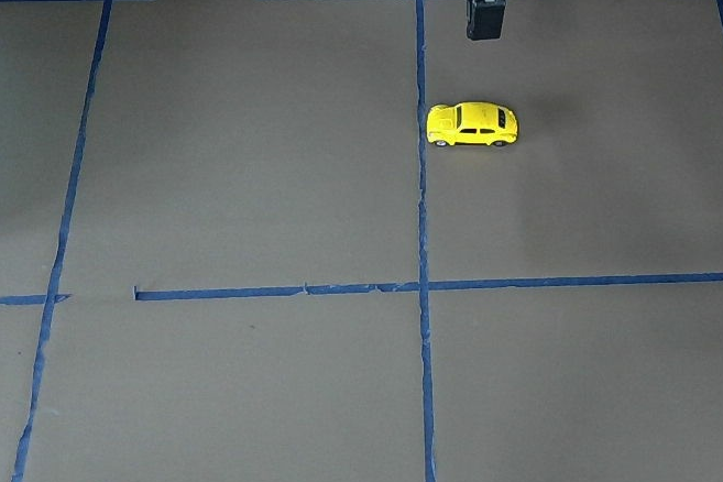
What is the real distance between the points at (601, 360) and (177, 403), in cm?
44.1
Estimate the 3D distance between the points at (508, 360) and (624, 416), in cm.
13.2
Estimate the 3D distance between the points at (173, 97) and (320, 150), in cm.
19.5
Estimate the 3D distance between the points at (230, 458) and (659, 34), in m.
0.711
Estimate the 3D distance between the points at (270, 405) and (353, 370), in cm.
9.1
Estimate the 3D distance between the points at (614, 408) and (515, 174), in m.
0.284
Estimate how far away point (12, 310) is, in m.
0.808
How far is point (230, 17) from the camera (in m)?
0.968
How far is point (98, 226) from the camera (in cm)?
84.8
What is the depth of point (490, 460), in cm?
76.2
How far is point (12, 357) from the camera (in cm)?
78.3
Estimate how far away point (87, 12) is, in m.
0.961
